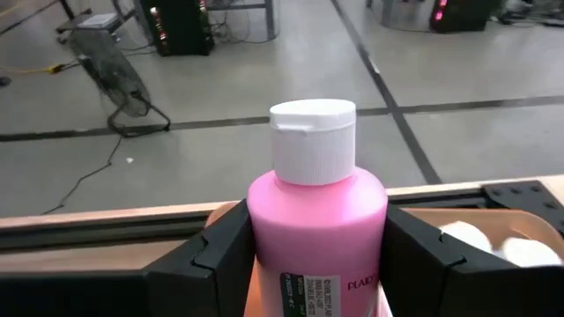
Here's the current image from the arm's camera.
Q: Which one is closer up, the point at (160, 84) or the pink bottle at (315, 236)?
A: The pink bottle at (315, 236) is in front.
Q: What is the depth value of the point at (199, 61)? [feet]
A: I'd estimate 8.0 feet.
Q: What is the depth value of the point at (128, 114)? [feet]
A: The depth is 5.7 feet.
Q: Does the point at (405, 35) appear deeper in the image than the point at (385, 235)? Reply YES or NO.
A: YES.
Q: The point at (508, 246) vs the point at (140, 13), which is nearer the lens?
A: The point at (508, 246) is in front.
Q: Distance, the pink bottle at (315, 236) to the point at (140, 13)? [feet]
A: It comes to 9.6 feet.
Q: If you measured straight from the point at (160, 84) to the point at (199, 61) with a ruler, what would you get? [feet]
A: roughly 1.4 feet
